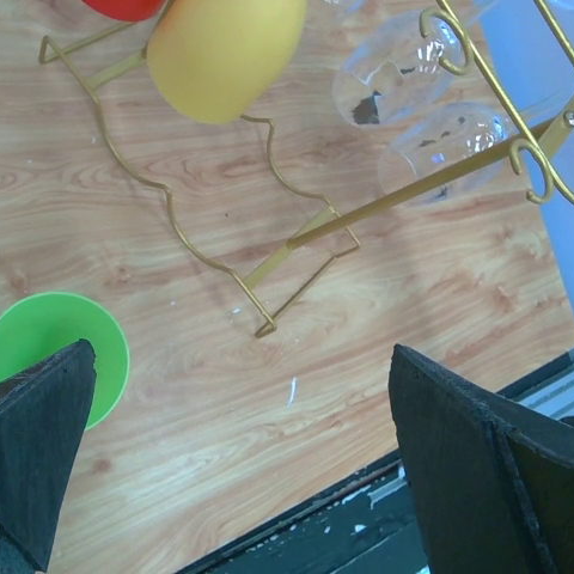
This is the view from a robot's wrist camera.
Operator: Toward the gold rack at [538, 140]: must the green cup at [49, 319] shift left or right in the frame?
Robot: right
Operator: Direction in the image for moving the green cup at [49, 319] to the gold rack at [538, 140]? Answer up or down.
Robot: up
